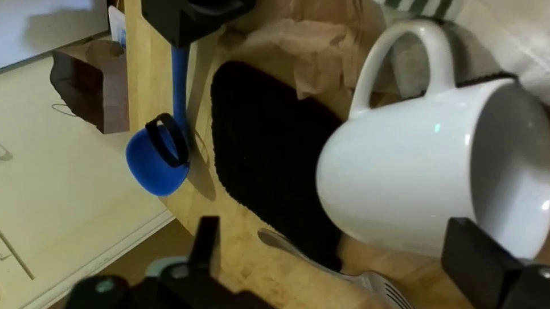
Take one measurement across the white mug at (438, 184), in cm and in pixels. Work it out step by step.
True size ≈ 8.3 cm
Edge pixels: (406, 251), (489, 81)
Size in pixels = √((489 − 406)² + (251 − 81)²) = 189 px
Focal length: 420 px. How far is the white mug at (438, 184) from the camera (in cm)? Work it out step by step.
Distance = focal length × true size / size in pixels = 420 × 8.3 / 189 = 18.4 cm
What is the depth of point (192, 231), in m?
0.642
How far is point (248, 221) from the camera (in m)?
0.485
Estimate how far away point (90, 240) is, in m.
1.907
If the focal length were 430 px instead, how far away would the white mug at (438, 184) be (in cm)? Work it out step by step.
Distance = focal length × true size / size in pixels = 430 × 8.3 / 189 = 18.9 cm
